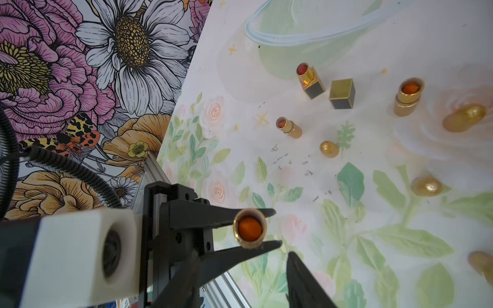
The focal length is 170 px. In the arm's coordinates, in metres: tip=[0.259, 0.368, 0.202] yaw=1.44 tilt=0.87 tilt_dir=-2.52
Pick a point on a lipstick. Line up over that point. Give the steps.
Lipstick: pixel (250, 228)
Going straight down, the gripper lands at: (329, 214)
Offset right in the image: about -0.002 m
Offset up in the image: about 0.013 m (as if seen from straight overhead; perspective puts the point's pixel below the landing spot)
Image right, in the arm's axes = (cos(yaw), sin(yaw)) = (cos(1.44), sin(1.44)) = (0.130, 0.991)
Image up, in the arm's axes = (-sin(yaw), cos(yaw)) = (-0.991, 0.130)
Move = offset right * image right + offset up * image up = -0.002 * (0.130, 0.991) + 0.013 * (-0.991, 0.130) = (-0.013, 0.000) m
New position = tip + move = (0.259, 0.368) + (-0.013, 0.000) = (0.246, 0.368) m
Distance to move = sqrt((-0.013)^2 + 0.000^2) = 0.013 m
Lined up already (within 0.02 m)? 0.013 < 0.02, so yes
